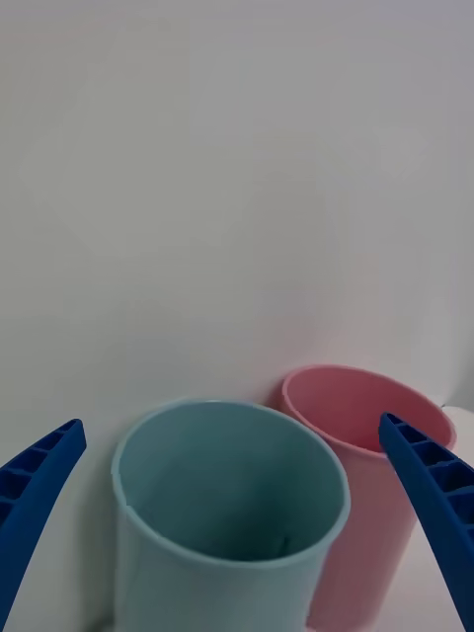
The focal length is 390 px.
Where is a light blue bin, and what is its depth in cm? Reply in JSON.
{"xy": [233, 494], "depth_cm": 36.5}
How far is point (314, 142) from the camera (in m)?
0.34
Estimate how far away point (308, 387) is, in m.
0.44
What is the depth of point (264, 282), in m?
0.35
